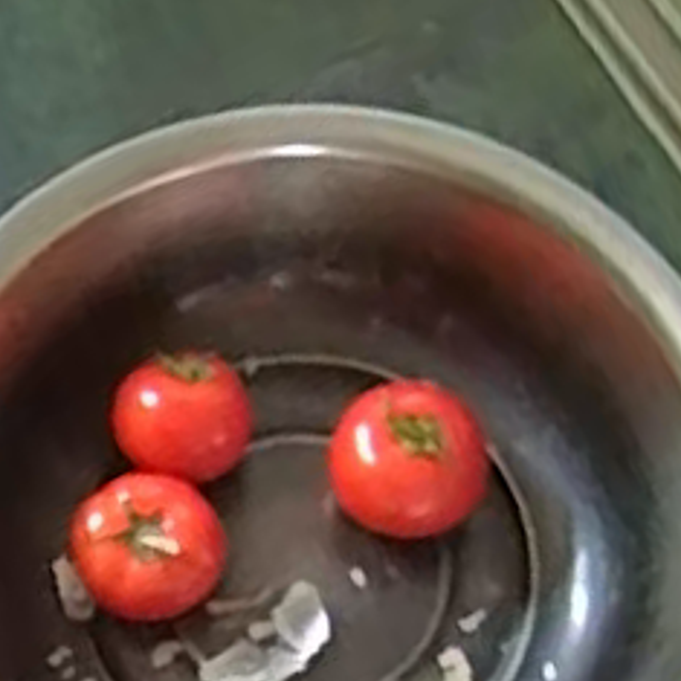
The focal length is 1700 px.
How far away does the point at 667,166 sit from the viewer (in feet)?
3.14

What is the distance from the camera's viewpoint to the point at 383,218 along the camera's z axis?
32.30 inches

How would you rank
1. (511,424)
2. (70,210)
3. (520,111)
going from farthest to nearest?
(520,111)
(511,424)
(70,210)

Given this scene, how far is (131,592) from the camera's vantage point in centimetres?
75.0

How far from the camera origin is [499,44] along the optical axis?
38.25 inches

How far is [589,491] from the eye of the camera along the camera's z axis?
818 millimetres

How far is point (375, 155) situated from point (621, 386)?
6.18 inches

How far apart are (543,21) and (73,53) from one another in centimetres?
26.8

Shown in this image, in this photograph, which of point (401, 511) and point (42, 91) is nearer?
point (401, 511)

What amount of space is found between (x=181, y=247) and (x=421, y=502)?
166 millimetres

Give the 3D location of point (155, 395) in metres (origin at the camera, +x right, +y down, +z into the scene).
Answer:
(-0.087, 0.026, 0.789)

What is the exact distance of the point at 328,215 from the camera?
817 mm

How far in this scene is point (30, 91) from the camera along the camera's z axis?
0.93 metres

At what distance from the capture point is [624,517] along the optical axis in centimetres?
80.1

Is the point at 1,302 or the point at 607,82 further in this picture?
the point at 607,82

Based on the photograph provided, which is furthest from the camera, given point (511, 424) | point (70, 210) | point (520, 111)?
point (520, 111)

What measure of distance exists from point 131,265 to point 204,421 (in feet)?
0.27

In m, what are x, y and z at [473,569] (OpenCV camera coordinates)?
(0.064, 0.110, 0.820)

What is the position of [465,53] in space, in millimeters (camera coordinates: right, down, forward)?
(68, -159, 962)

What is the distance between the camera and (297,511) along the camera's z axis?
83.3 centimetres

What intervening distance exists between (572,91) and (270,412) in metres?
0.27

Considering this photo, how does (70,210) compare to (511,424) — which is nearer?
(70,210)

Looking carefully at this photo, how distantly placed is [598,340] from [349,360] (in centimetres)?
12.9
